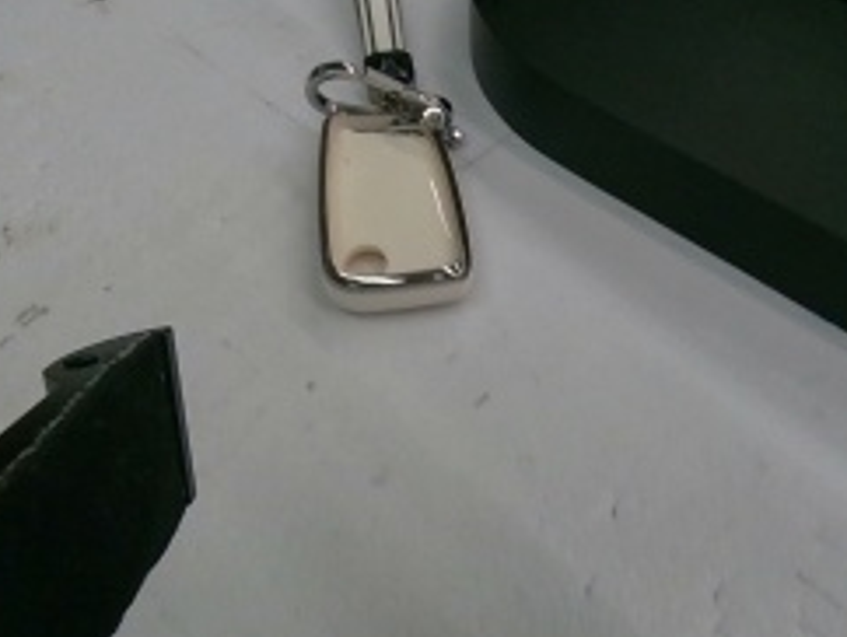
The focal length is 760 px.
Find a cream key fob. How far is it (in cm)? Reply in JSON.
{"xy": [397, 243], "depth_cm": 20.6}
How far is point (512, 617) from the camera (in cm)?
16.6
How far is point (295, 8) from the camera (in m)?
0.282
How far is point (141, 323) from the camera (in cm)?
20.8
